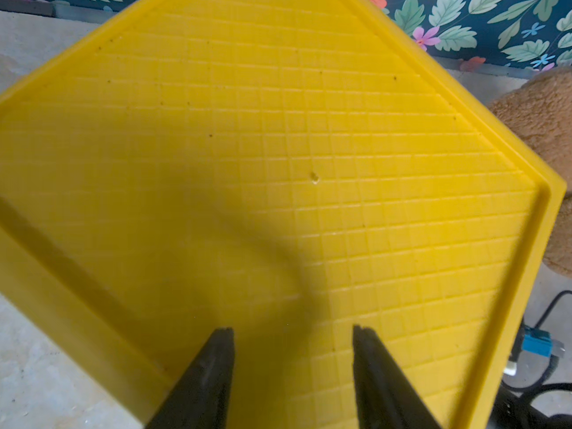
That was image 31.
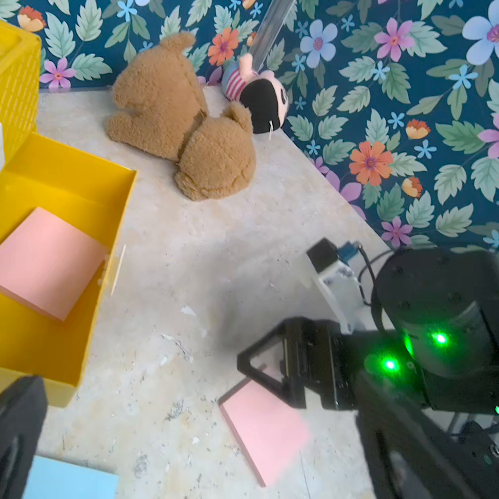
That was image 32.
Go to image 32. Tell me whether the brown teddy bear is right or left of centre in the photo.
left

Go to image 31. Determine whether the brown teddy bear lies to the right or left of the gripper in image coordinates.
right

